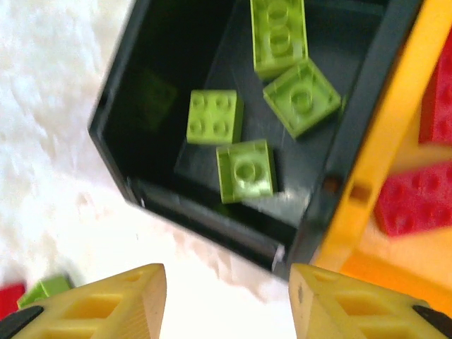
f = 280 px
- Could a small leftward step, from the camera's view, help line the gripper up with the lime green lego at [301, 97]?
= no
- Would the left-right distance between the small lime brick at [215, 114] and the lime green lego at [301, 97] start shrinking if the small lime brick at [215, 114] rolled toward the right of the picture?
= yes
